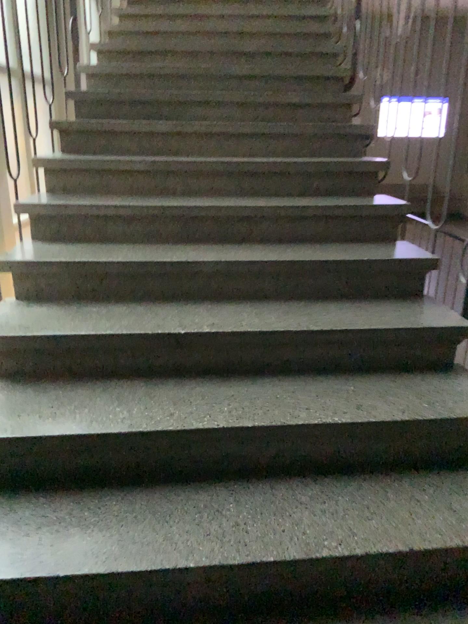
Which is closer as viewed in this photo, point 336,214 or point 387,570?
point 387,570

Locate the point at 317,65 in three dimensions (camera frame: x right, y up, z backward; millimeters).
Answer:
(536, 1531, -3320)

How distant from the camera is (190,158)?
249 centimetres

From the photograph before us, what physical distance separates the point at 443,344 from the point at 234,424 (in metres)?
0.80

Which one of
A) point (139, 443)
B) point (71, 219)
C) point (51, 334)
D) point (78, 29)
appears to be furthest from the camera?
point (78, 29)

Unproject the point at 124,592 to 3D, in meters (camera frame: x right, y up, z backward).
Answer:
(-0.25, -0.66, -1.19)

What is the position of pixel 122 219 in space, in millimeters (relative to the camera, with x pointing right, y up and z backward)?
(-456, 352, -2131)

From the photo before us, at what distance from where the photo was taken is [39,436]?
1.38m

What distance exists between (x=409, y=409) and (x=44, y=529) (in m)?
1.03

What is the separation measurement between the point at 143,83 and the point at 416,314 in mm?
2313

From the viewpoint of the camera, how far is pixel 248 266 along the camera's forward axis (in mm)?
1925

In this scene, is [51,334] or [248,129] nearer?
[51,334]

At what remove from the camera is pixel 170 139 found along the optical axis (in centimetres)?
268

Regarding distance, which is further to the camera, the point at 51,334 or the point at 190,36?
the point at 190,36

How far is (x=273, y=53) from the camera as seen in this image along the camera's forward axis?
136 inches

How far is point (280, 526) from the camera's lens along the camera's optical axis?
1.26 metres

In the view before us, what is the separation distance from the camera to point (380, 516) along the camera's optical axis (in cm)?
129

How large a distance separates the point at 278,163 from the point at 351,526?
172 cm

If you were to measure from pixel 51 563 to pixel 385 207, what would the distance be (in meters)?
1.81

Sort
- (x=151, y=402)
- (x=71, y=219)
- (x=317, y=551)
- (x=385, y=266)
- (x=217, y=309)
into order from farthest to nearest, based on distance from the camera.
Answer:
(x=71, y=219)
(x=385, y=266)
(x=217, y=309)
(x=151, y=402)
(x=317, y=551)

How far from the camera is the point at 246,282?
1946mm

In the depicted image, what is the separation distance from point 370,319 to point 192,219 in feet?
2.78

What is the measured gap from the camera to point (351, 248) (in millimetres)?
2135
